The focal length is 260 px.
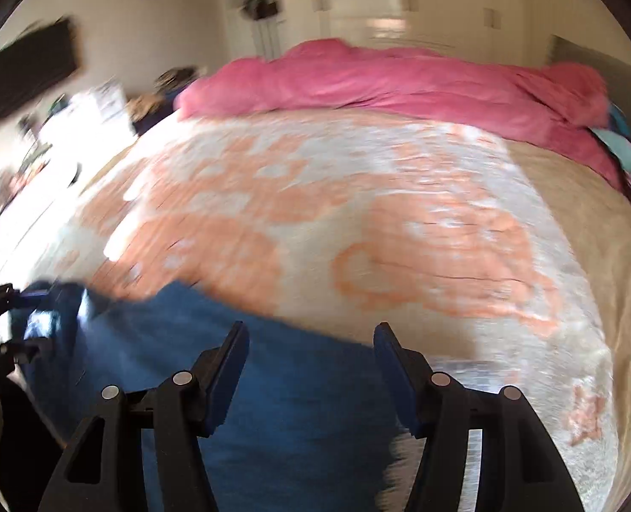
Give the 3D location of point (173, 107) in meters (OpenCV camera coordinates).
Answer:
(-1.062, -1.129, 1.519)

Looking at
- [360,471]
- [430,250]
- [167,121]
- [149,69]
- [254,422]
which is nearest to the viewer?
[360,471]

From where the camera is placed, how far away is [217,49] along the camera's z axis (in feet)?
7.425

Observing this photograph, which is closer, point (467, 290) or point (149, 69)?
point (467, 290)

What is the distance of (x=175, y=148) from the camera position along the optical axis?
55.1 cm

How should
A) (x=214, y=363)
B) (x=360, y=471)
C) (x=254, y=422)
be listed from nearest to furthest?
(x=214, y=363), (x=360, y=471), (x=254, y=422)

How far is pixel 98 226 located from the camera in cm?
36.6

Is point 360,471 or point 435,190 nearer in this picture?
point 360,471

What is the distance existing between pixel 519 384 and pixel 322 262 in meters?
0.218

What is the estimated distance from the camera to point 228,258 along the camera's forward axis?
0.275 metres

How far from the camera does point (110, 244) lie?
324 mm

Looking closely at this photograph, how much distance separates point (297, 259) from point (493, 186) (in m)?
0.312

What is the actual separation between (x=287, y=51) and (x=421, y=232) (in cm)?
149.6

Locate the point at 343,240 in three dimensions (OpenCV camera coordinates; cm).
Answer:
(3.0, -1.6, 27.4)

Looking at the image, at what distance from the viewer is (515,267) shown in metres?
0.215

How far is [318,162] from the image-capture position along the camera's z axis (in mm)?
397

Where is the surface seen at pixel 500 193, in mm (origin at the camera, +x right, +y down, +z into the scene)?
(270, -93, 304)

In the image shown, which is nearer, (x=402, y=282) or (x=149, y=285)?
(x=402, y=282)

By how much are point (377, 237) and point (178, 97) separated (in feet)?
3.424

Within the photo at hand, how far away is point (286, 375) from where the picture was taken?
6.77 inches

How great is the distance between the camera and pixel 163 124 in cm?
78.2

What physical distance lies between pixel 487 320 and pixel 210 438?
0.793ft

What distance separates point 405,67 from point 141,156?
0.767 meters
